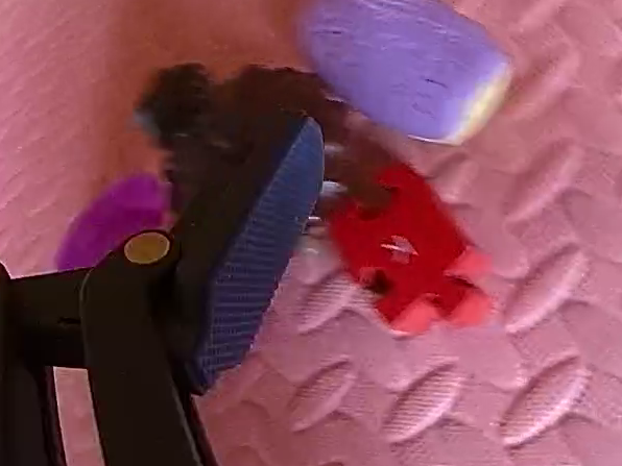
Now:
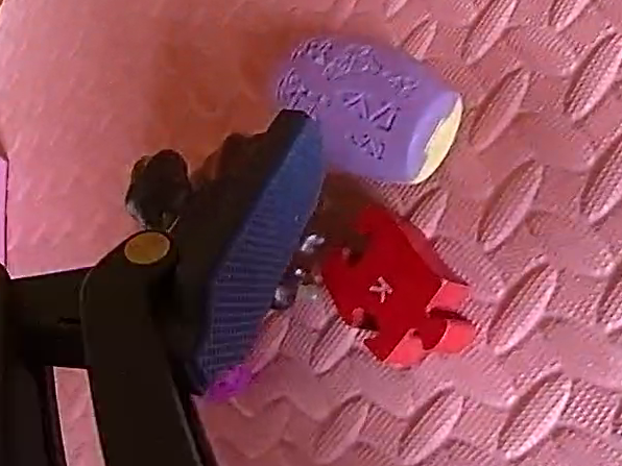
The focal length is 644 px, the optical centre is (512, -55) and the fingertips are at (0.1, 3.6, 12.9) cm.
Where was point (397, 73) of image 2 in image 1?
[445, 26]
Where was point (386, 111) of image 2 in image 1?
[432, 62]
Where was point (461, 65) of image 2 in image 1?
[509, 32]
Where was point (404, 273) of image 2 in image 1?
[422, 235]
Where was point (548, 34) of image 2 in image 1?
[602, 17]
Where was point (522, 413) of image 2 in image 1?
[529, 396]
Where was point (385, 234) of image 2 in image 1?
[407, 192]
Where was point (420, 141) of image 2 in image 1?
[463, 99]
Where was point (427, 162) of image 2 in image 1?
[467, 122]
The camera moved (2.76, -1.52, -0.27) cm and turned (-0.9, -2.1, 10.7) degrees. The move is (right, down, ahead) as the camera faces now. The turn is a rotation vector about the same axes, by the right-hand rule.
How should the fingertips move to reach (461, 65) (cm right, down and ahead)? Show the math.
Same point in image 1: (509, 32)
Lens distortion: small
With the camera's turn undone = (509, 32) rotated by (0.9, 2.1, -10.7) degrees = (548, 19)
Disparity in x = 548 - 461 = 87 px
Pixels from centre = 548 - 512 = 36 px
Depth = (focal length · move right - pixels from centre · move ahead) / disparity = (644 · 2.76 - 36 · (-0.27)) / 87 = (1777.44 - (-9.72)) / 87 = 1787.16 / 87 = 20.5 cm
Right of the camera = (x - centre x) · depth / focal length = (461 - 512) · 20.5 / 644 = -1.6 cm
Down from the camera = (y - centre y) · depth / focal length = (65 - (-55)) · 20.5 / 644 = 3.8 cm
From the fingertips = (right, down, depth) - fingertips = (-1.6, 3.8, 20.5) - (0.1, 3.6, 12.9) = (-1.7, 0.2, 7.6) cm
If I closed now, would that point be between the fingertips? no
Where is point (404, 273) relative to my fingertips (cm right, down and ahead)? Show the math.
Same point in image 1: (422, 235)
Lens distortion: too large to triangulate
Depth by eye ≈ 15.9 cm
Right of the camera ≈ -3.0 cm
Down from the camera ≈ 9.0 cm
From the fingertips = (right, down, depth) - fingertips = (-3.0, 9.0, 15.9) - (0.1, 3.6, 12.9) = (-3.1, 5.4, 3.0) cm
If I closed now, would that point be between the fingertips? no
